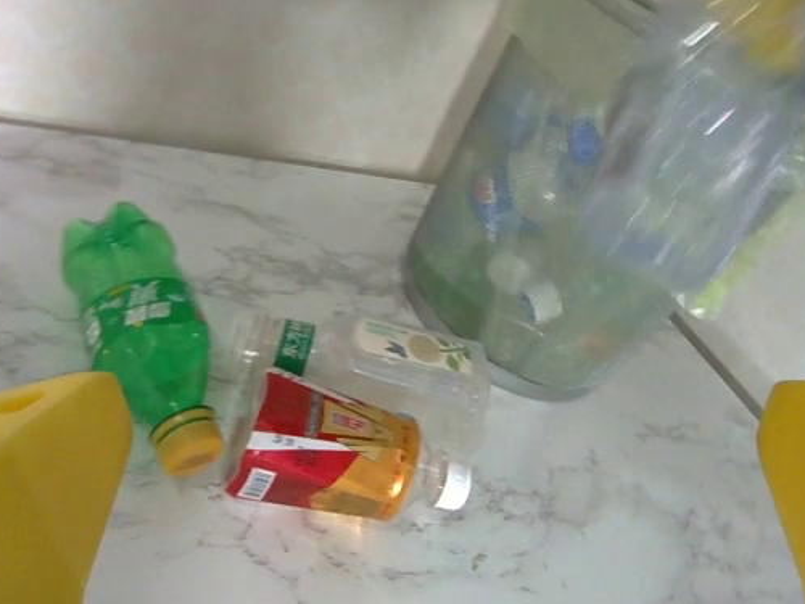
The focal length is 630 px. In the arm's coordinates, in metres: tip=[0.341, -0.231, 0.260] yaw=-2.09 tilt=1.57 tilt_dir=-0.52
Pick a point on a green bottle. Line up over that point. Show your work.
Green bottle: at (147, 337)
Going straight down, the gripper lands: below the picture
Offset right in the picture ≈ -0.073 m
Offset up in the picture ≈ 0.172 m
Picture right, in the arm's axes = (cos(yaw), sin(yaw)) = (cos(-2.09), sin(-2.09)) = (-0.496, -0.868)
Picture up, in the arm's axes = (-sin(yaw), cos(yaw)) = (0.868, -0.496)
Move = offset right * picture right + offset up * picture up = -0.073 * (-0.496, -0.868) + 0.172 * (0.868, -0.496) = (0.186, -0.022) m
Goal = tip + move = (0.341, -0.231) + (0.186, -0.022) = (0.527, -0.253) m
Distance to move = sqrt(0.186^2 + (-0.022)^2) = 0.187 m
Lined up already (within 0.02 m)? 0.187 >= 0.02, so no
